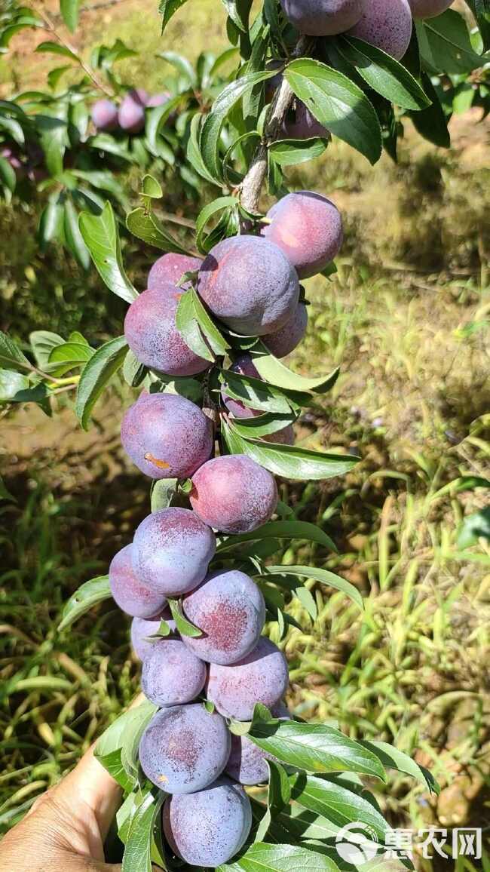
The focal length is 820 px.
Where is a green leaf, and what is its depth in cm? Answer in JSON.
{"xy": [315, 748], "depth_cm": 37.5}
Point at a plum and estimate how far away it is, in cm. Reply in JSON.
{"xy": [249, 285], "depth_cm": 34.5}
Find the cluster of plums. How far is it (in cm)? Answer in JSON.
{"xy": [193, 531], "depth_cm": 36.3}
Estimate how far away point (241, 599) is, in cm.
37.3
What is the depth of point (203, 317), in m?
0.34
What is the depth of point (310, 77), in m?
0.36
